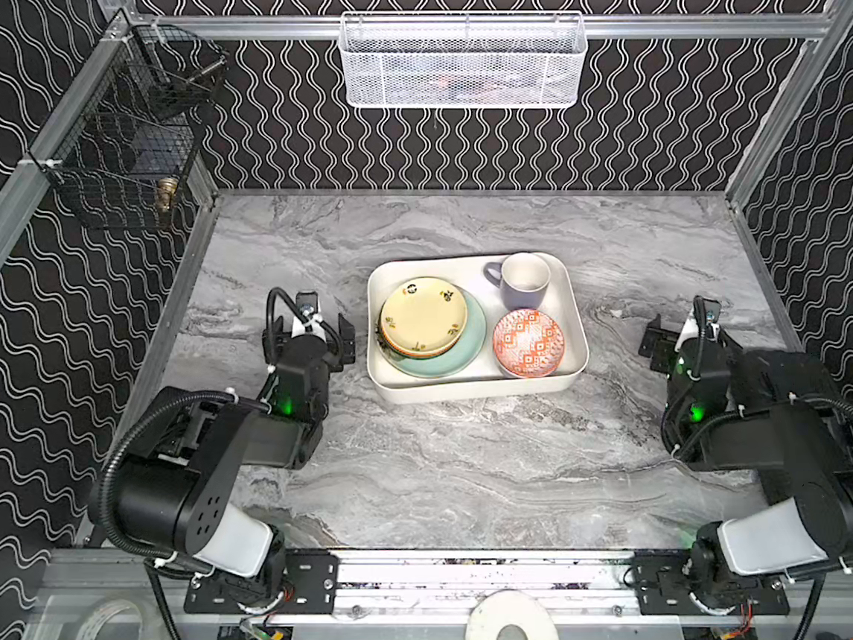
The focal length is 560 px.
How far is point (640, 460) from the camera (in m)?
0.87
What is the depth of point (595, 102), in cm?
109.4
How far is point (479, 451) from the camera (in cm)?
87.8
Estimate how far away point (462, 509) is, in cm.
82.4
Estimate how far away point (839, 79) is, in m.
0.95
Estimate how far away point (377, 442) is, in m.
0.88
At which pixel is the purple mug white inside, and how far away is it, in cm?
(523, 279), 105.1 cm
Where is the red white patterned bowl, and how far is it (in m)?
(528, 342), 0.948 m
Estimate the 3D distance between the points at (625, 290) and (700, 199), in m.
0.32
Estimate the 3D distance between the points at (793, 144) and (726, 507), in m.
0.69
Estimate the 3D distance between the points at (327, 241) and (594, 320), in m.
0.55
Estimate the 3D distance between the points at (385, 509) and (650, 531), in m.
0.39
